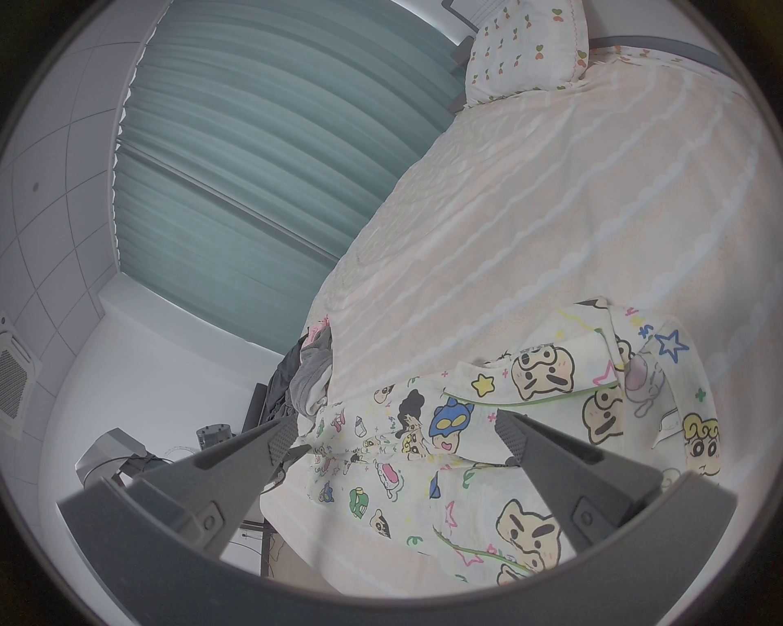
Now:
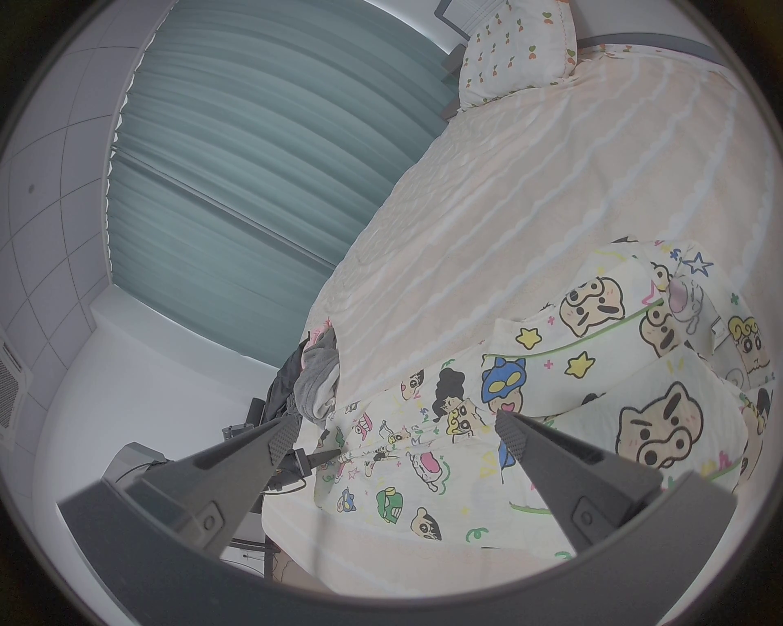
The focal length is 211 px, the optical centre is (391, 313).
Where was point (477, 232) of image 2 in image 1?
[460, 255]
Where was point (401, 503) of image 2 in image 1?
[367, 502]
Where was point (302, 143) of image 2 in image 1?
[306, 136]
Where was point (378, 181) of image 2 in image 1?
[383, 175]
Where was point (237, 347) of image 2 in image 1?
[243, 333]
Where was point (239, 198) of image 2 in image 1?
[244, 190]
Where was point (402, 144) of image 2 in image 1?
[408, 137]
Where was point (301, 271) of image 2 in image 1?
[305, 263]
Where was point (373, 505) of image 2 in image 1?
[346, 500]
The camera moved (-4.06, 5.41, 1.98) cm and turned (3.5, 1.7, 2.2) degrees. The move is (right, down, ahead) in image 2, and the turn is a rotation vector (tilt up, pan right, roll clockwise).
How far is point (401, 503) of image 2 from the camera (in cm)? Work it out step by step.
Same point in image 1: (367, 502)
Lens distortion: too large to triangulate
Depth ≈ 18.6 cm
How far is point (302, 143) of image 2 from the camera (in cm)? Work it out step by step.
Same point in image 1: (306, 136)
Lens distortion: too large to triangulate
Depth ≈ 105.8 cm
